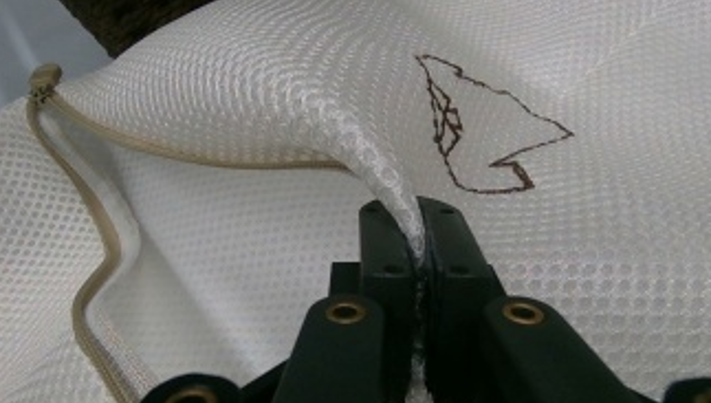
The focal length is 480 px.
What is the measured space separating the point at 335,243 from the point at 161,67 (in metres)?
0.090

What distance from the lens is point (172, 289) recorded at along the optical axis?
6.97 inches

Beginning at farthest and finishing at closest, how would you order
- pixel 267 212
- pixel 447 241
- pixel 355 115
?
1. pixel 267 212
2. pixel 355 115
3. pixel 447 241

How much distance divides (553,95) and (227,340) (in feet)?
0.535

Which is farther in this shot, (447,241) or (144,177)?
(144,177)

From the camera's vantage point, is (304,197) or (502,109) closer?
(304,197)

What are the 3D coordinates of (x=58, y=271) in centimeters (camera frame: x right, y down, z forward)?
(-11.2, 2.7, 18.1)

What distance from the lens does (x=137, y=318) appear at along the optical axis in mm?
174

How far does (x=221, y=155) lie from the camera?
167 mm

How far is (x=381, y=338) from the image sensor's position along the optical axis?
0.218ft

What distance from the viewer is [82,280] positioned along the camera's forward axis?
179mm

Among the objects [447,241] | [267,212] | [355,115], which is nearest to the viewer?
[447,241]

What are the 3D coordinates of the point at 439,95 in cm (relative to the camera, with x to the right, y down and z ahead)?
(3.3, -4.2, 19.1)

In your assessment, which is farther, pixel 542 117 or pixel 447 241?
pixel 542 117

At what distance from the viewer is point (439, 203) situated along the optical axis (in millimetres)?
112

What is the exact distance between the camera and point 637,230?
0.441ft

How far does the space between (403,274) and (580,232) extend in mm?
79

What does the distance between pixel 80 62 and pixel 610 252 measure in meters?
0.295

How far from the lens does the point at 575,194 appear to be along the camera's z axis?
0.161 m

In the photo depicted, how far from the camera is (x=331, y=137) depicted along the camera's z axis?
0.124 m

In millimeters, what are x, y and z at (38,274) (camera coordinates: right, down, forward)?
(-120, 28, 181)

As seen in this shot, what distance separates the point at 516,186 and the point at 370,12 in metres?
0.097

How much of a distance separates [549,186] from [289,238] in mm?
92
